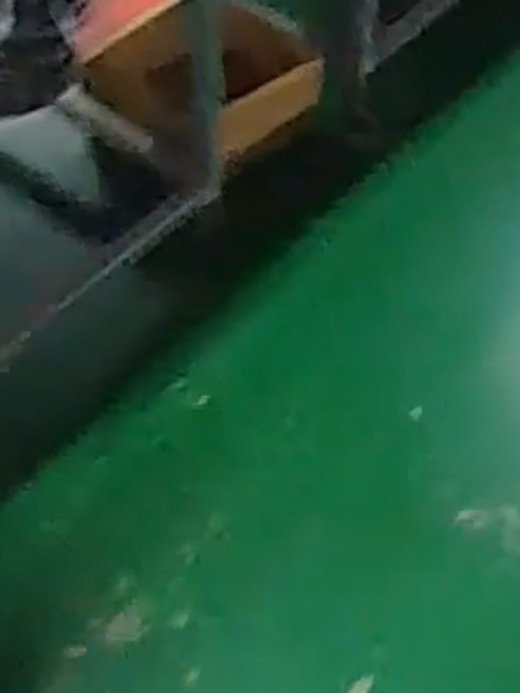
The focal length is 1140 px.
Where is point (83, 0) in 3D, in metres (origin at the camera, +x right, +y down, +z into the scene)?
(-0.188, -0.369, 1.206)

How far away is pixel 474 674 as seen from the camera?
5.457 feet

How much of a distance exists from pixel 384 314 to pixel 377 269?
9.8 centimetres

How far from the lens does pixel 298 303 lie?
81.35 inches

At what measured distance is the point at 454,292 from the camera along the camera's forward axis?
2.093 metres

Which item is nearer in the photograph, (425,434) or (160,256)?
(425,434)

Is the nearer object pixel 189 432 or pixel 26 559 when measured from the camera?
pixel 26 559

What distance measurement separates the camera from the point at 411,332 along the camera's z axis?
2.037 meters

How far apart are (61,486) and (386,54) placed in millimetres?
1349

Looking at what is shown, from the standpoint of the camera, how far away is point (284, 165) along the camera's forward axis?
2223mm

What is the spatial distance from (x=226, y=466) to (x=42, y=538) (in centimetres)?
31.9

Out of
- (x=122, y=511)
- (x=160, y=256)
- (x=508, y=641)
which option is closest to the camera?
(x=508, y=641)

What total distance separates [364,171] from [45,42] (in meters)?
1.079

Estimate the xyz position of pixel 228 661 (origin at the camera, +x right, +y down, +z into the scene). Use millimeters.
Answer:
(-43, 455, 1694)

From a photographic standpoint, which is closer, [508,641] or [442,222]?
[508,641]

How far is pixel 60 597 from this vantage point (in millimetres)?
1735

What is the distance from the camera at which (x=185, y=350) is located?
79.82 inches

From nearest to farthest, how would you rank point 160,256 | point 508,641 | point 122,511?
1. point 508,641
2. point 122,511
3. point 160,256

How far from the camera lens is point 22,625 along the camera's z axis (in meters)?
1.693

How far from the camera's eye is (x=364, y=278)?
6.833 feet

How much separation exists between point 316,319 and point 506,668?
695mm

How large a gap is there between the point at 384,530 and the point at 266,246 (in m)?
0.596

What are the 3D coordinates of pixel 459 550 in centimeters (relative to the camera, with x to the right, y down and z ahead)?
(31.5, 31.9, 179.3)
